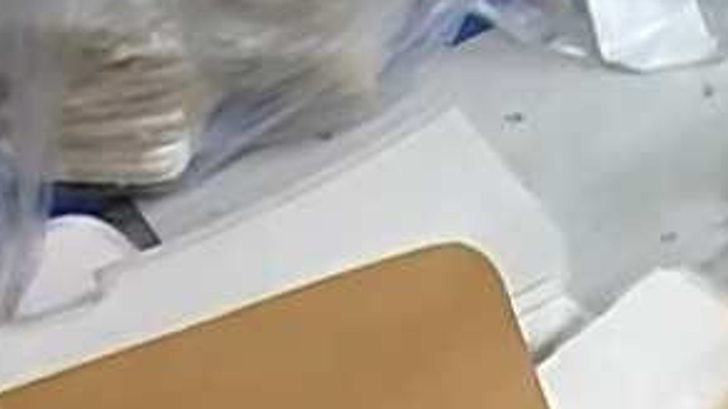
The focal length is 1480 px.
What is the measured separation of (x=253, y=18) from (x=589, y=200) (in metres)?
0.15

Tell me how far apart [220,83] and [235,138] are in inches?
1.27

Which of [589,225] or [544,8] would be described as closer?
[589,225]

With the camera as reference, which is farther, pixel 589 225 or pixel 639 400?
pixel 589 225

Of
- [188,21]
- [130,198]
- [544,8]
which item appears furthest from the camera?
[544,8]

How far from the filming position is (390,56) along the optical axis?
548 millimetres

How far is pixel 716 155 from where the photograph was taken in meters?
0.56

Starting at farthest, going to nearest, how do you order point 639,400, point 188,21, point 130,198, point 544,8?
point 544,8 > point 130,198 > point 188,21 > point 639,400

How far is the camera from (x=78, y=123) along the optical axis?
0.53 meters

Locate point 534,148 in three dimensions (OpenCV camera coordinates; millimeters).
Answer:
(68, -22, 583)

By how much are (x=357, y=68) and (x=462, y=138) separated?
3.52 inches

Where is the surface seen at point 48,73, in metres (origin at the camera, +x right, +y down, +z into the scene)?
(-0.105, -0.044, 0.509)

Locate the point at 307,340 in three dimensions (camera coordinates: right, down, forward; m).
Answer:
(-0.015, 0.037, 0.414)

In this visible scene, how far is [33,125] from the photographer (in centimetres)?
52.8

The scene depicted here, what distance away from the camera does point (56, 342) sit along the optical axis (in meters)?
0.44

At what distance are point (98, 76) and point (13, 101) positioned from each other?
1.17 inches

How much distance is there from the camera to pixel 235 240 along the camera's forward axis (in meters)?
0.46

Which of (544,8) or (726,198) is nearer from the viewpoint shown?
(726,198)

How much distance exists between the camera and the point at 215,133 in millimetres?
547

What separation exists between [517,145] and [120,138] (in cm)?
15.3

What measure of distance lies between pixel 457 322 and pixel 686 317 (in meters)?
0.07

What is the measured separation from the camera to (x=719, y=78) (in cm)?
61.5

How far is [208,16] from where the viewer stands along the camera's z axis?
1.661 ft
